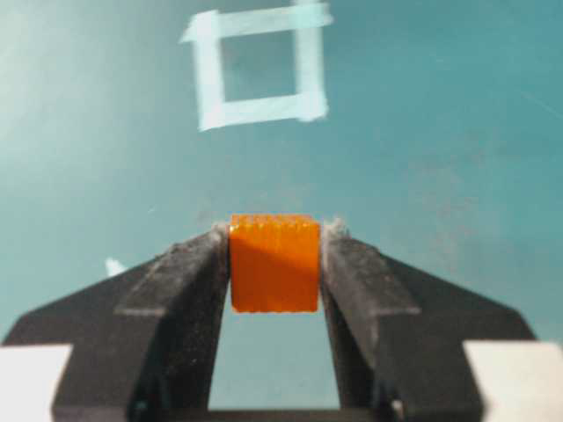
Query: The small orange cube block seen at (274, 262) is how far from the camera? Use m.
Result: roughly 0.140 m
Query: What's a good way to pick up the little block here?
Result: Grip it gently by opposite sides.
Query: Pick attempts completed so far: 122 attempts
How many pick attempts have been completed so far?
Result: So far, 122 attempts have been completed.
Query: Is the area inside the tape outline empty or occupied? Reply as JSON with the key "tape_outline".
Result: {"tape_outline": "empty"}
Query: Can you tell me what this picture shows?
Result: An orange block sits between two dark gripper fingers above a blue-green surface, with a square outlined in pale tape further away.
